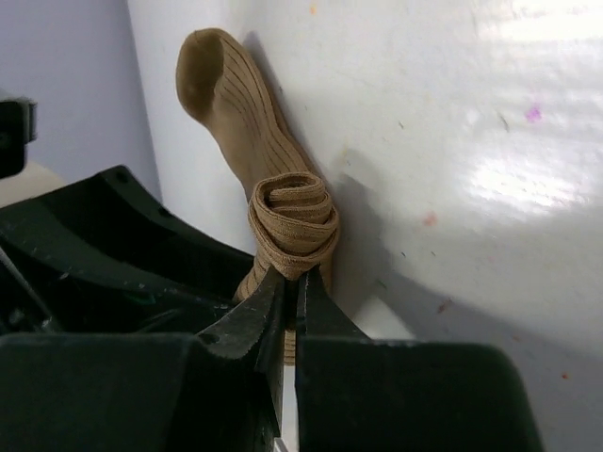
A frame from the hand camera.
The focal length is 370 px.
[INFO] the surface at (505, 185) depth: 9 centimeters.
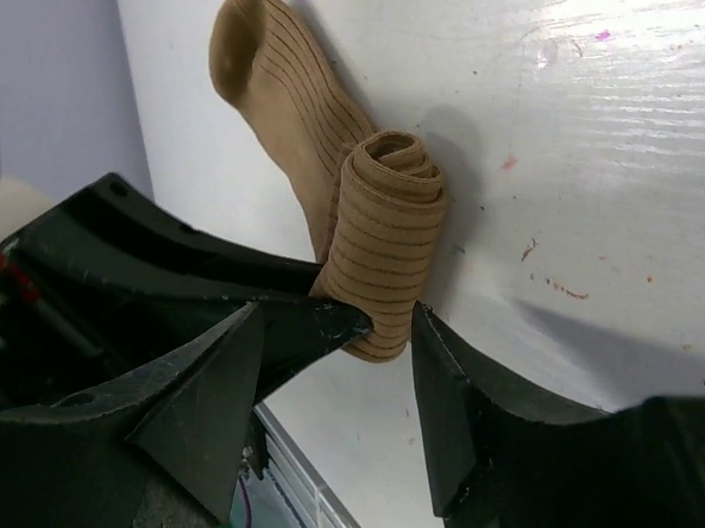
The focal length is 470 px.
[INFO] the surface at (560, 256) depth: 13 centimeters.
